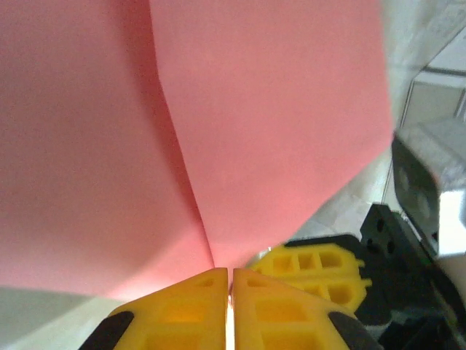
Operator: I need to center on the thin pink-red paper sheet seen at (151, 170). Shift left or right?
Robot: Left.
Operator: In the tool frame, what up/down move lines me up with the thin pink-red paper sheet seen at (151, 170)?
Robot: 0.035 m up.
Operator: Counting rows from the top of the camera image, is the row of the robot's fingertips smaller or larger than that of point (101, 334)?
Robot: Smaller.
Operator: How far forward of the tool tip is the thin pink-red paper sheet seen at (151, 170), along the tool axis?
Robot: Roughly 0.010 m.
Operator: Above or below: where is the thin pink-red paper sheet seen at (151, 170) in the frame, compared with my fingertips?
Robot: Above.
